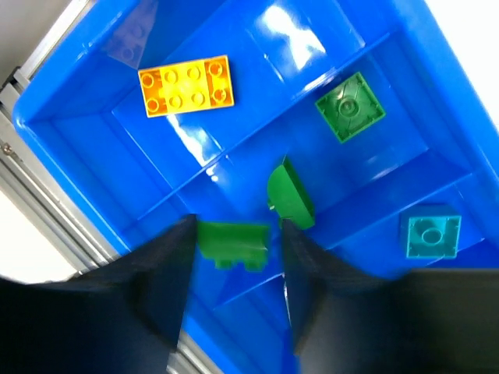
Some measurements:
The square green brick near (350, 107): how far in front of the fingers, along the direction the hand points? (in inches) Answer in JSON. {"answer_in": 3.1}
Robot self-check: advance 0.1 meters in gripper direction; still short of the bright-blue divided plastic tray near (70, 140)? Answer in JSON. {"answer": false}
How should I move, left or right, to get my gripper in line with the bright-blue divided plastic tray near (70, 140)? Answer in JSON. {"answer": "left"}
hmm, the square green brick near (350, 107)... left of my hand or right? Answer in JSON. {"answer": "right"}
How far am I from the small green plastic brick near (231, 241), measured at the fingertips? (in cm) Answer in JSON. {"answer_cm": 0.9}
